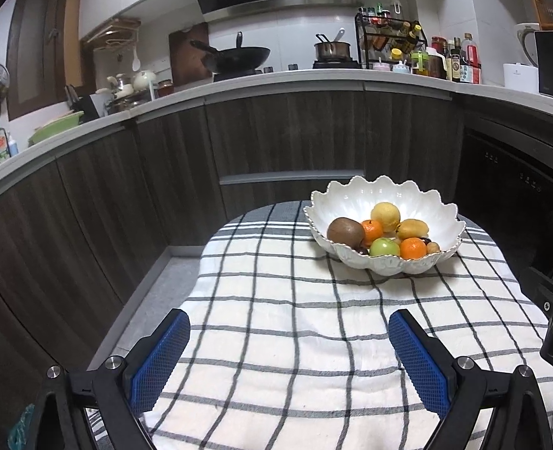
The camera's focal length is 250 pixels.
In this image, the depth of the surface at (214, 144) is roughly 36.7 inches.
The surface at (129, 363) lies at roughly 2.5 inches from the camera.
Measured from the camera, the surface at (159, 361) is 2.9 inches away.
Between the surface at (141, 267) and the surface at (182, 103), the object deeper in the scene is the surface at (141, 267).
The distance from the camera to the surface at (420, 56) is 28.0 inches.
